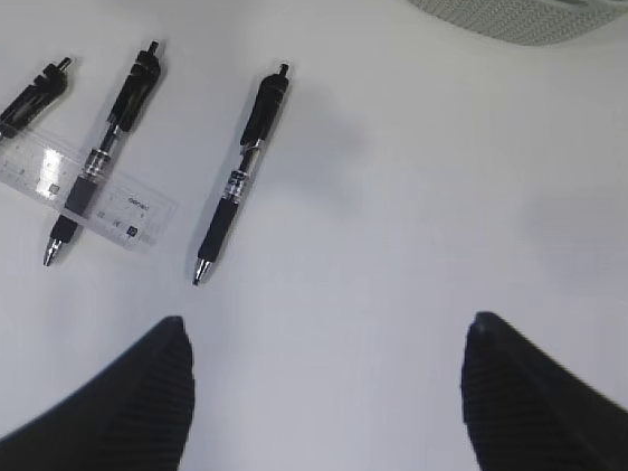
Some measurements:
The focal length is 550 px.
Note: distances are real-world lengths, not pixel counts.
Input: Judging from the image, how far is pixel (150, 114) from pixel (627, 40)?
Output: 0.325 metres
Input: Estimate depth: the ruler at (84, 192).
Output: 0.325 metres
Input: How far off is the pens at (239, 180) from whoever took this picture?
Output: 0.332 metres
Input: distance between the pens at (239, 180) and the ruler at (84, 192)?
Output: 0.089 metres
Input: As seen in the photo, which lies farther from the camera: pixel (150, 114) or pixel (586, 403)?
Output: pixel (150, 114)
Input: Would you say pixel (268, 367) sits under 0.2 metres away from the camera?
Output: no
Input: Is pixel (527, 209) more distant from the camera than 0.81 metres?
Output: no
